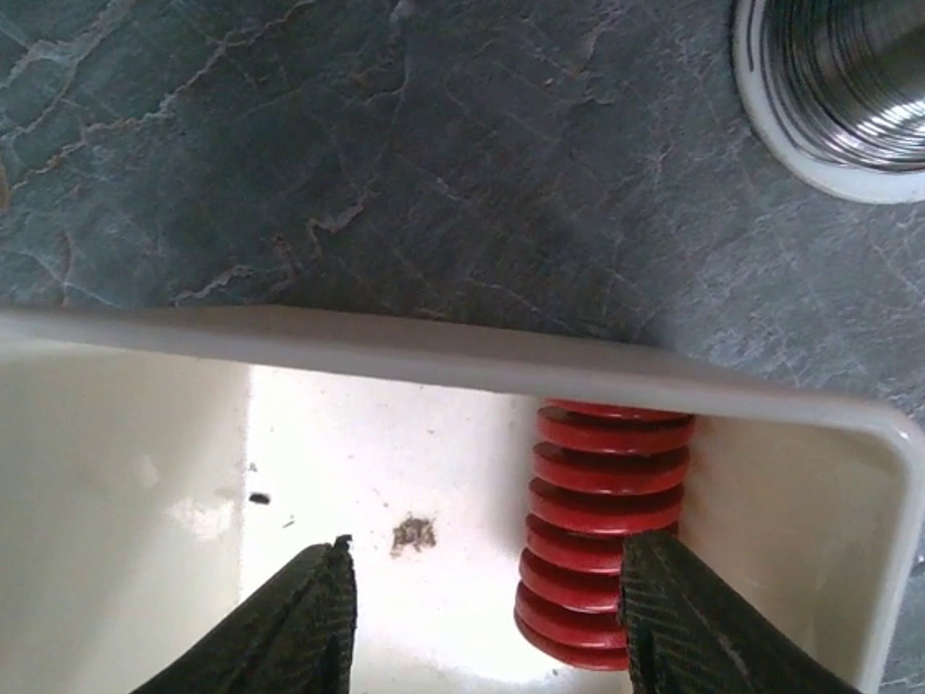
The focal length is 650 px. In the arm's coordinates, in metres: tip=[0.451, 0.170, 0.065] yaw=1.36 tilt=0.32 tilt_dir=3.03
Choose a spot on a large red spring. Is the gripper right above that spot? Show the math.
Large red spring: pixel (599, 533)
Going straight down, the gripper lands at: (478, 481)
Gap right in the image ≈ 0.023 m
Gap up in the image ≈ -0.002 m
Image right, in the arm's axes = (cos(yaw), sin(yaw)) = (cos(1.36), sin(1.36)) = (0.209, 0.978)
Image up, in the arm's axes = (-sin(yaw), cos(yaw)) = (-0.978, 0.209)
Move = gap right × image right + gap up × image up = 0.023 × (0.209, 0.978) + (-0.002) × (-0.978, 0.209) = (0.007, 0.022) m
New position = tip + move = (0.451, 0.170) + (0.007, 0.022) = (0.458, 0.192) m
Length of the move = √(0.007² + 0.022²) = 0.023 m
Lined up (within 0.02 m)? 0.023 ≥ 0.02, so no
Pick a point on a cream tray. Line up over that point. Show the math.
Cream tray: pixel (92, 504)
Going straight down, the gripper lands at: (478, 481)
Gap right in the image ≈ -0.056 m
Gap up in the image ≈ 0.013 m (measured in the arm's xy plane; from this camera angle, the point appears below the landing spot)
Image right, in the arm's axes = (cos(yaw), sin(yaw)) = (cos(1.36), sin(1.36)) = (0.209, 0.978)
Image up, in the arm's axes = (-sin(yaw), cos(yaw)) = (-0.978, 0.209)
Move = gap right × image right + gap up × image up = -0.056 × (0.209, 0.978) + 0.013 × (-0.978, 0.209) = (-0.024, -0.052) m
New position = tip + move = (0.451, 0.170) + (-0.024, -0.052) = (0.427, 0.118) m
Length of the move = √((-0.024)² + (-0.052)²) = 0.057 m
Lined up to begin with (within 0.02 m)? 0.057 ≥ 0.02, so no
